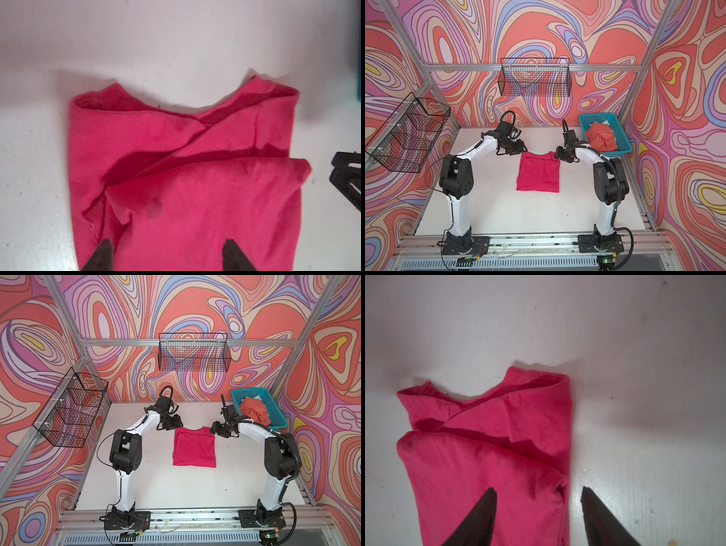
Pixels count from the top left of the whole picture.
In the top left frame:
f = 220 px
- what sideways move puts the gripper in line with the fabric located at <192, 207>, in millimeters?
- 22 millimeters right.
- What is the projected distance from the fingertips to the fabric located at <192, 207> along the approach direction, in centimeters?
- 7.6 centimeters.
